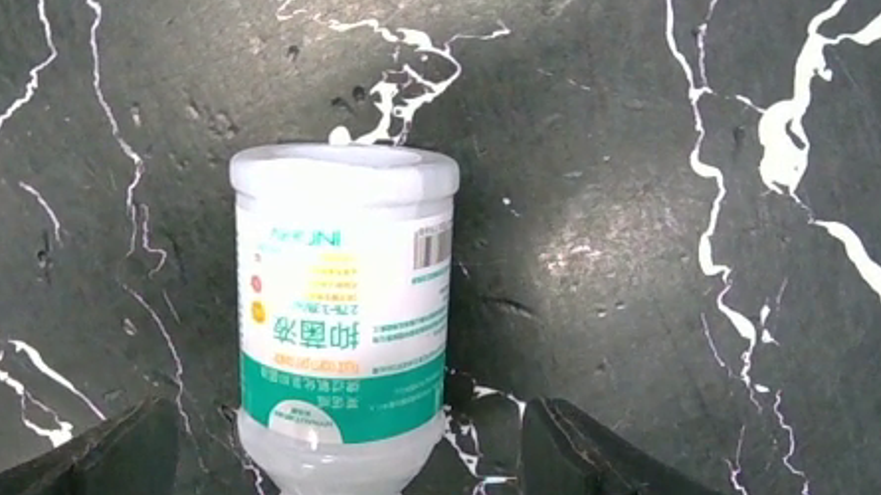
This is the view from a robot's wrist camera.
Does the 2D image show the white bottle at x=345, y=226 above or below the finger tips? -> above
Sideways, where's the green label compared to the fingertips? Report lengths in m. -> 0.008 meters to the right
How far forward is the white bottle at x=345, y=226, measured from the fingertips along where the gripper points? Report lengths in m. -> 0.022 meters
